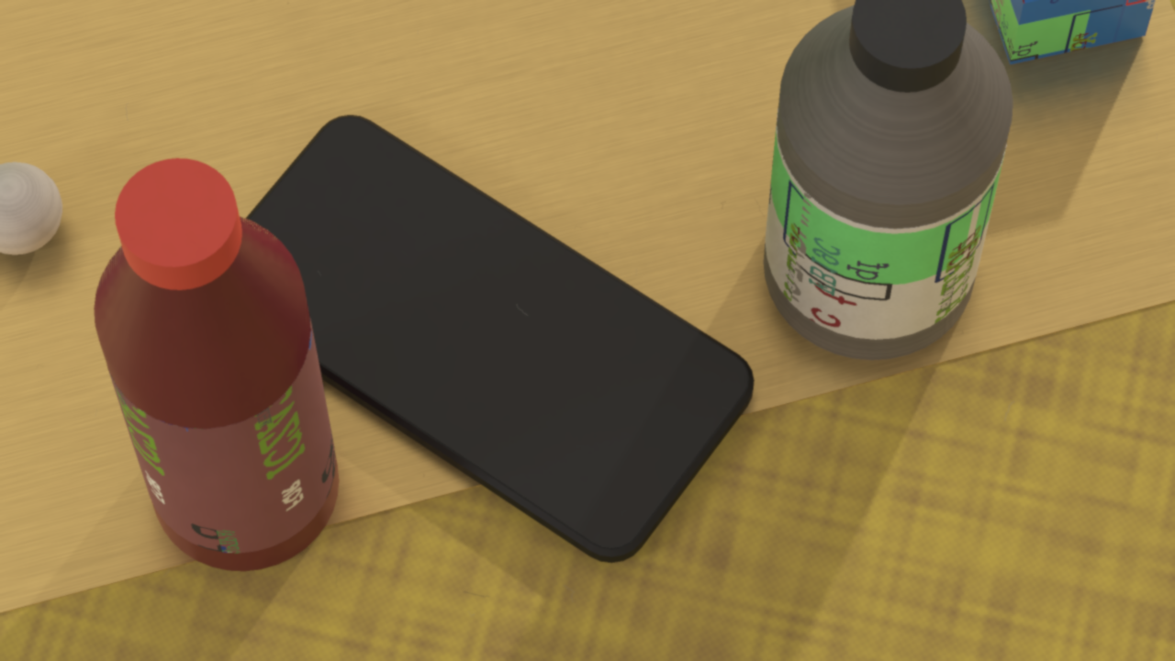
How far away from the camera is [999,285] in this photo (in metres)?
1.010

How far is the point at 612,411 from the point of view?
985 mm

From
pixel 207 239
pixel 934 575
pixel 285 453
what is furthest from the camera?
pixel 934 575

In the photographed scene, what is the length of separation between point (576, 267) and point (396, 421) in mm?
72

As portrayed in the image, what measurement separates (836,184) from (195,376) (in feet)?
0.601

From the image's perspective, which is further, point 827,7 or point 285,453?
point 827,7

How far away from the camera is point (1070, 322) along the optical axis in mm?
1005

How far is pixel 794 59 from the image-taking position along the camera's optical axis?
923 mm

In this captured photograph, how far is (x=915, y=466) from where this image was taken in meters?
0.986

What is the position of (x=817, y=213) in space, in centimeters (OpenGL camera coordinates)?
(6.4, 3.2, -93.0)

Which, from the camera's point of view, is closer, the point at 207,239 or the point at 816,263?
the point at 207,239

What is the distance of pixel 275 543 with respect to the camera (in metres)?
0.959

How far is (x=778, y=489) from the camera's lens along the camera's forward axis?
3.227 ft

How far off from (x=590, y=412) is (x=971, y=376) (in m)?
0.115

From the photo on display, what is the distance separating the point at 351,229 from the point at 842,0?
17.3cm

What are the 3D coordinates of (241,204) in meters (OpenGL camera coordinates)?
(-0.105, 0.038, -1.023)

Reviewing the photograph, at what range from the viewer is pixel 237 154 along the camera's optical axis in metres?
1.030
